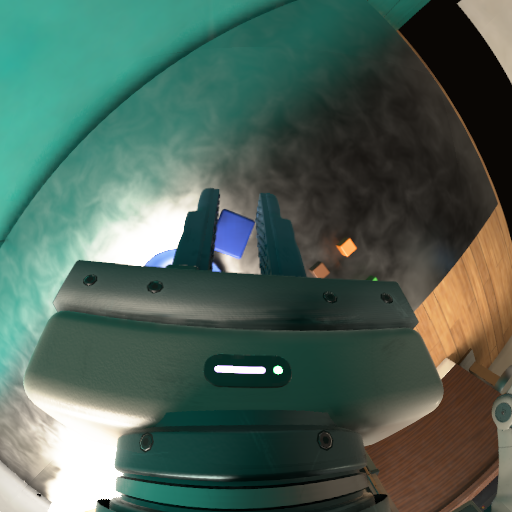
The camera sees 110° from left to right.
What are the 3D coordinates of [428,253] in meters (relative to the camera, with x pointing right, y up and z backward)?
(0.396, 0.006, -0.523)

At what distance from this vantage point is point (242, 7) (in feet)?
1.253

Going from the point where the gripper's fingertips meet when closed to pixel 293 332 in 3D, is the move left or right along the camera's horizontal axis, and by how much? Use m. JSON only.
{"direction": "right", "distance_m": 0.020}

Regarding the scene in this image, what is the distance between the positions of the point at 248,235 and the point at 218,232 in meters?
0.018

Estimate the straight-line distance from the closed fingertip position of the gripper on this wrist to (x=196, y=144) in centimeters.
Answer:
33.4

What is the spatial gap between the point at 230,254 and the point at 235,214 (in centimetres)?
2.5

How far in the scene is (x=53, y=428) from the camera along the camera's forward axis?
1.569ft

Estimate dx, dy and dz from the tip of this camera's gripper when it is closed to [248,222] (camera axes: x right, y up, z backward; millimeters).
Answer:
(6, -11, -1)

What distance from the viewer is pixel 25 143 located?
11.92 inches

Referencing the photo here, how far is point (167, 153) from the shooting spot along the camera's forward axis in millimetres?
431

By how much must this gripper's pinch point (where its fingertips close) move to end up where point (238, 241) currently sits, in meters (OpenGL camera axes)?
(0.000, -0.022, -0.002)

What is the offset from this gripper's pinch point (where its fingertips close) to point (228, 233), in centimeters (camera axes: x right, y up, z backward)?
(-0.6, -1.8, 0.0)

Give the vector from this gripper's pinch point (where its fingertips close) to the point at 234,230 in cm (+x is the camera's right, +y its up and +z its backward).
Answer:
(-0.2, -1.6, 0.0)

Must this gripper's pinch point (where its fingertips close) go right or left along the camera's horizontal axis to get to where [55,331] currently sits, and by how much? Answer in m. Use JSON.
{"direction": "left", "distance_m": 0.039}

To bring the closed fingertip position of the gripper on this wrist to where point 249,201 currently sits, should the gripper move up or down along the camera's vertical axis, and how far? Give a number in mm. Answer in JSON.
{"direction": "up", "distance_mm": 64}

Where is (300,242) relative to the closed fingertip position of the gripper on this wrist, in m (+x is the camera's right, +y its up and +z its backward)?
(0.092, -0.007, -0.322)

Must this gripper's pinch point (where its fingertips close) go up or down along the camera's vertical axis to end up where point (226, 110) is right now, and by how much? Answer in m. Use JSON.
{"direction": "up", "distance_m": 0.233}

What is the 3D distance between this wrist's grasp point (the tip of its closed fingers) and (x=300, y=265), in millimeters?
71

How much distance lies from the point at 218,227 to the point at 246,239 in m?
0.019

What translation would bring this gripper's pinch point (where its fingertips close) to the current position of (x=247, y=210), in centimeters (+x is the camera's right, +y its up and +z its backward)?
(-0.4, 4.9, -30.2)
